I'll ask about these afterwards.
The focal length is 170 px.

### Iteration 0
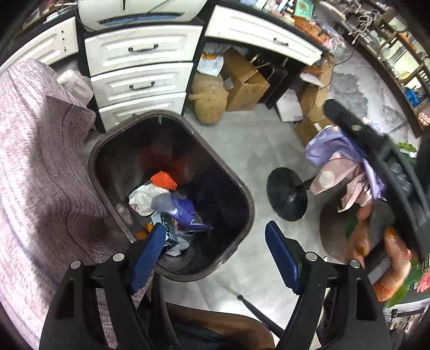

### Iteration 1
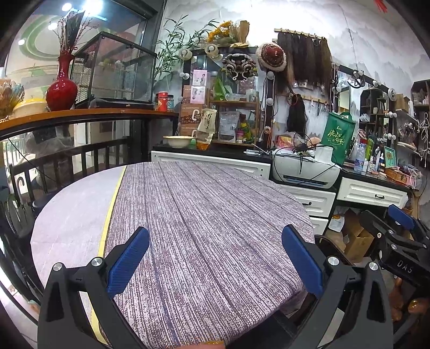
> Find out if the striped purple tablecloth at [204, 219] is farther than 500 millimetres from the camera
no
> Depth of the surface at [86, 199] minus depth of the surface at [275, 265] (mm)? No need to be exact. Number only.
140
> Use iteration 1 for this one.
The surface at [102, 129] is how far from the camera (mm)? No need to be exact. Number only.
1229
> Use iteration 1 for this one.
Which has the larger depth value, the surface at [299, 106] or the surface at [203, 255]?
surface at [299, 106]
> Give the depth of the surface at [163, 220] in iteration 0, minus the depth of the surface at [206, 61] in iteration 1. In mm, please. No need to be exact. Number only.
-685
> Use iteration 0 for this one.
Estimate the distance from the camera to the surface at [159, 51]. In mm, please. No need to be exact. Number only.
452
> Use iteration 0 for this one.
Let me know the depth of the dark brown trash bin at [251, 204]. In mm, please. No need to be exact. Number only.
288
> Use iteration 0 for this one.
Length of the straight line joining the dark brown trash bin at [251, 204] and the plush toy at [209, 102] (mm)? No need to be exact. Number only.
714
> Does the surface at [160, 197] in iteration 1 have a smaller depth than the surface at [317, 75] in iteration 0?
yes
